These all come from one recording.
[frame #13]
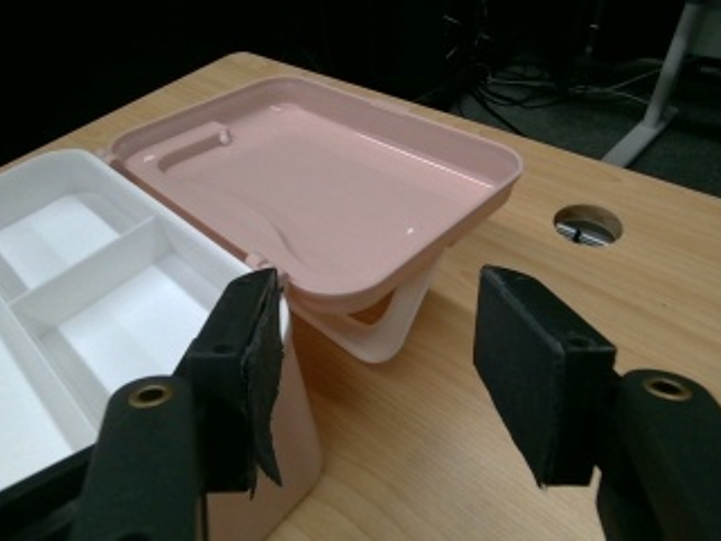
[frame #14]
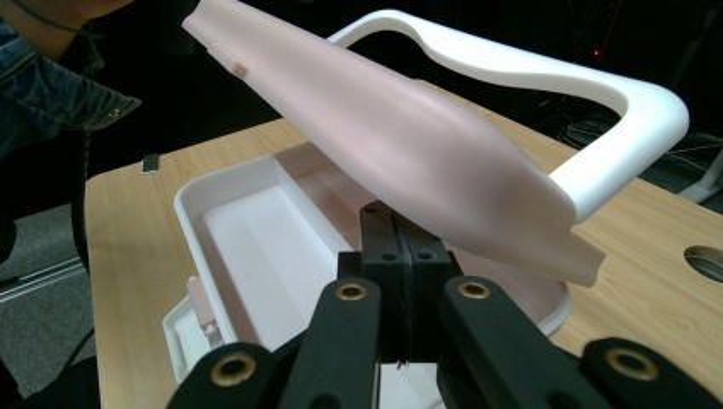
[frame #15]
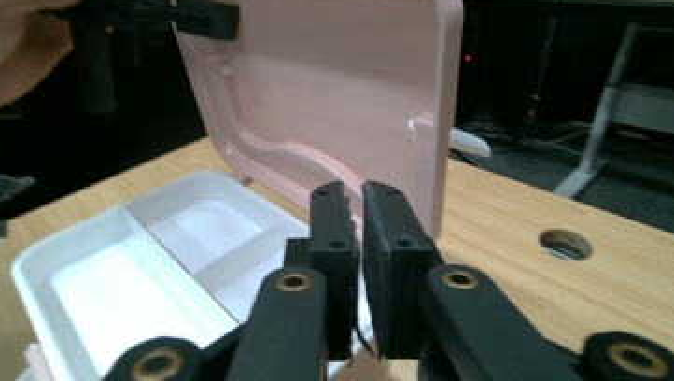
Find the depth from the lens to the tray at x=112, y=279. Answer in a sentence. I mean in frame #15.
The tray at x=112, y=279 lies at roughly 27.3 cm from the camera.
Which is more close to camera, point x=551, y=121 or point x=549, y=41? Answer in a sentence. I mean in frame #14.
When point x=551, y=121 and point x=549, y=41 are compared by distance to the camera, the closer is point x=549, y=41.
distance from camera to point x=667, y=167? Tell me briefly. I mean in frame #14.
Point x=667, y=167 is at a depth of 159.8 cm.
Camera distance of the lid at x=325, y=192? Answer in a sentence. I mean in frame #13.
The distance from the camera to the lid at x=325, y=192 is 29.7 cm.
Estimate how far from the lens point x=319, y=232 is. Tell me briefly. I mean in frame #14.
Point x=319, y=232 sits 24.3 cm from the camera.
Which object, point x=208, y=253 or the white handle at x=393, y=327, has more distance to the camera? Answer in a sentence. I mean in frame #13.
In terms of distance to the camera, between point x=208, y=253 and the white handle at x=393, y=327 the larger belongs to the white handle at x=393, y=327.
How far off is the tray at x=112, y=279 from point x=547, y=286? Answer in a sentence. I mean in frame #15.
Measured point to point, point x=547, y=286 and the tray at x=112, y=279 are 37.1 cm apart.
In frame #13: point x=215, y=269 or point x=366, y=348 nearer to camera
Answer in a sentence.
Between point x=366, y=348 and point x=215, y=269, the nearer to the camera turns out to be point x=215, y=269.
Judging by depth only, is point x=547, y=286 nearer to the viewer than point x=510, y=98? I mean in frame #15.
yes
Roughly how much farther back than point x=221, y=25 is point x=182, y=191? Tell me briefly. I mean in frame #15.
The extra depth of point x=182, y=191 over point x=221, y=25 is 6.9 cm.
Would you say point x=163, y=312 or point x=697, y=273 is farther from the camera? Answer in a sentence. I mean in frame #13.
Comparing point x=697, y=273 and point x=163, y=312, the more distant object is point x=697, y=273.
